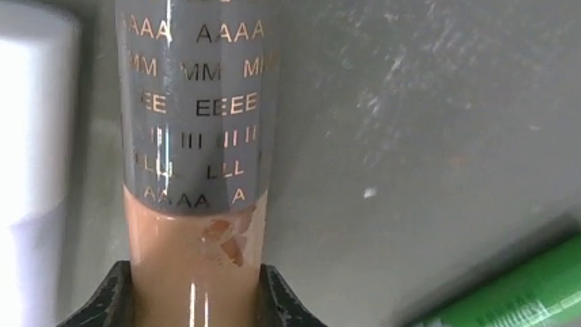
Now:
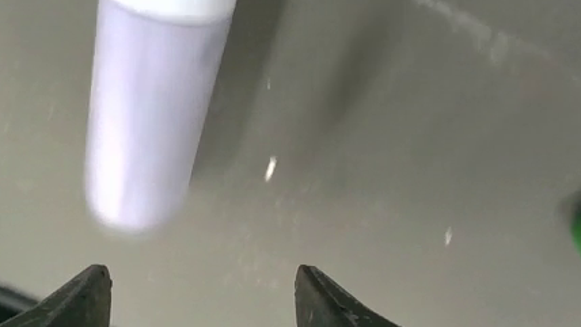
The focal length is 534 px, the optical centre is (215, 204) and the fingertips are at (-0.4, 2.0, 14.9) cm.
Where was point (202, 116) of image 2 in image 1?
[51, 279]
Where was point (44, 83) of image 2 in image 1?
out of view
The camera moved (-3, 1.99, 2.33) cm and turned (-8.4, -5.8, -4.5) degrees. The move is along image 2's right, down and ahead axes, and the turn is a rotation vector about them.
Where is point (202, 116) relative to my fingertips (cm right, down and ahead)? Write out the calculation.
Match in image 1: (51, 279)
Lens distortion: small
Corrected for the turn = (51, 279) rotated by (8.4, 5.8, 4.5) degrees = (108, 189)
Disparity in x = 108 - 202 = -94 px
Pixels from centre = 108 - 215 = -107 px
Depth = (focal length * move right - pixels from centre * move ahead) / disparity = (534 * (-3) - (-107) * 2.33) / (-94) = (-1602 - (-249.31)) / (-94) = -1352.69 / (-94) = 14.4 cm
Right of the camera = (x - centre x) * depth / focal length = (202 - 215) * 14.4 / 534 = -0.4 cm
Down from the camera = (y - centre y) * depth / focal length = (116 - 204) * 14.4 / 534 = -2.4 cm
Offset = (right, down, depth) - fingertips = (-0.4, -2.4, 14.4) - (-0.4, 2.0, 14.9) = (0.0, -4.4, -0.5) cm
If I closed now, would that point be between the fingertips? no
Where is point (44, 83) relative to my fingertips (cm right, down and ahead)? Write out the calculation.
Match in image 1: out of view, so can't triangulate
Estimated depth: about 16.5 cm
Right of the camera = (x - centre x) * depth / focal length = (44 - 215) * 16.5 / 534 = -5.3 cm
Down from the camera = (y - centre y) * depth / focal length = (83 - 204) * 16.5 / 534 = -3.7 cm
Offset = (right, down, depth) - fingertips = (-5.3, -3.7, 16.5) - (-0.4, 2.0, 14.9) = (-4.9, -5.7, 1.6) cm
If I closed now, would that point be between the fingertips? no
